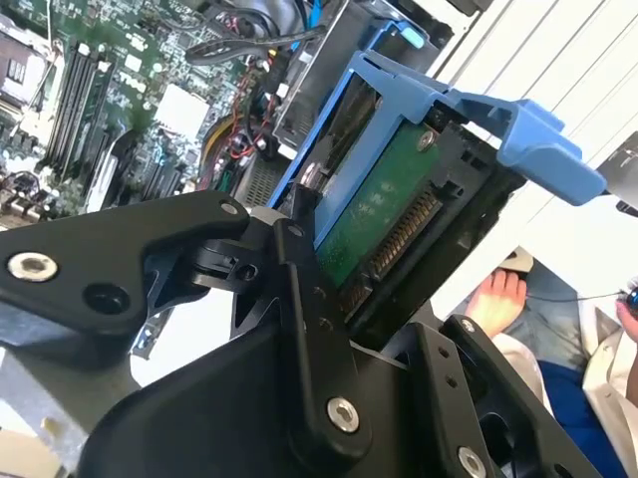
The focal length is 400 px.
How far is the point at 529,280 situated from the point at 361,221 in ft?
2.615

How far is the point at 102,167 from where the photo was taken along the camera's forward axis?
0.379 meters

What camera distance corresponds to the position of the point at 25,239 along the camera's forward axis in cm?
6.7

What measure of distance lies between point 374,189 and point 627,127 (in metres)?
0.474

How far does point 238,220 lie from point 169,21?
0.359 metres

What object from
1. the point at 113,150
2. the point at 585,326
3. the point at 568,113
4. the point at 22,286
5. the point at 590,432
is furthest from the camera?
the point at 585,326

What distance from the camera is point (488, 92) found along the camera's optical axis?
0.422 metres

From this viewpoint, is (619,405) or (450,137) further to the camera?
(619,405)

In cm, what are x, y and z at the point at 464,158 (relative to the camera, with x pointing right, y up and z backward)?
(3.4, 1.8, -9.1)

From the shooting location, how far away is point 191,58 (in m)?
0.239

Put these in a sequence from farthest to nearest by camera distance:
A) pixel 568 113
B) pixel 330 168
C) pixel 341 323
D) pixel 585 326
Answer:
pixel 585 326
pixel 568 113
pixel 330 168
pixel 341 323

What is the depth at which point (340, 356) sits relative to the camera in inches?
3.04

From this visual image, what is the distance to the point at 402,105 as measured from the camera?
0.387ft

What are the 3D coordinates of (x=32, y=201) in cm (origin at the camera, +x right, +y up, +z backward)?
(-33.6, 4.2, -46.1)

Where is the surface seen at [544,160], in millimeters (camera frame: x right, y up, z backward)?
(44, 15, -75)

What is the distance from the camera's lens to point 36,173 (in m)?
0.446

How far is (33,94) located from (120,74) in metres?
0.097

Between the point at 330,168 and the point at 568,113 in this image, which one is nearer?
the point at 330,168

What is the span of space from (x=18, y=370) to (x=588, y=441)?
96.6 centimetres

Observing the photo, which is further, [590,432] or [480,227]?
[590,432]

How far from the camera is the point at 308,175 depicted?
0.176m

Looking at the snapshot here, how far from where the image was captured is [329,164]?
16.5cm

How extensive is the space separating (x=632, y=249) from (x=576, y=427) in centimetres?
37.6
